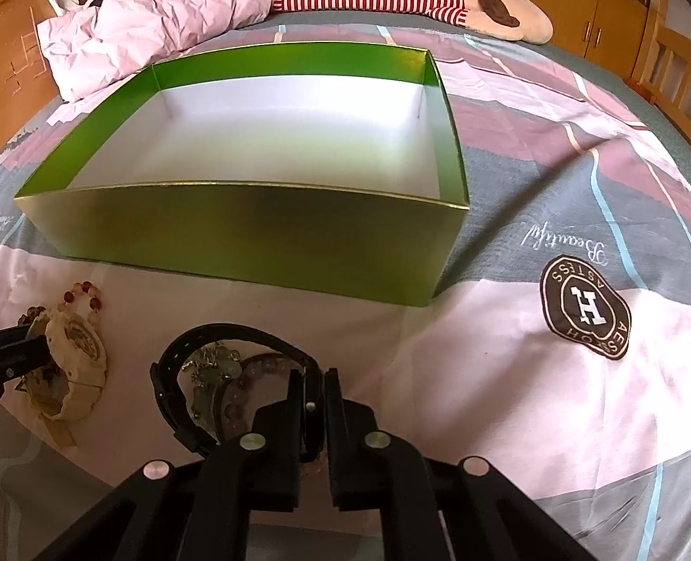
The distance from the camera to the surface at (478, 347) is 6.1 inches.
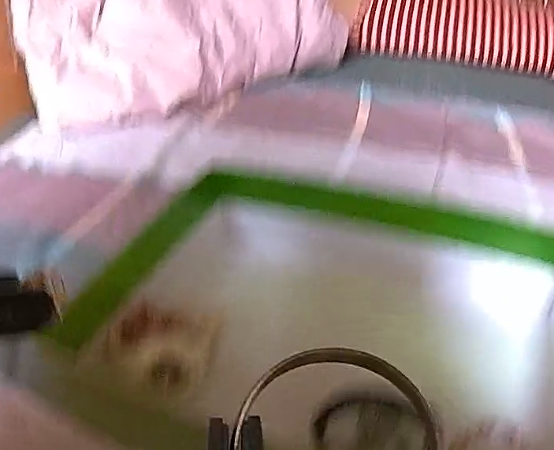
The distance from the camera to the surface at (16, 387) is 11.3 inches.
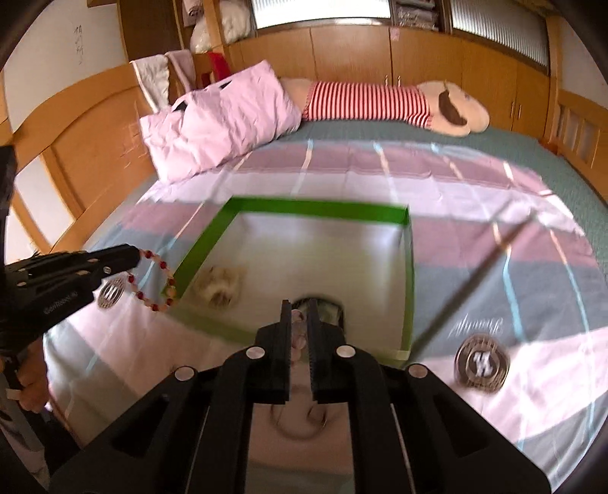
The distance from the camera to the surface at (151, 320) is 11.8 inches.
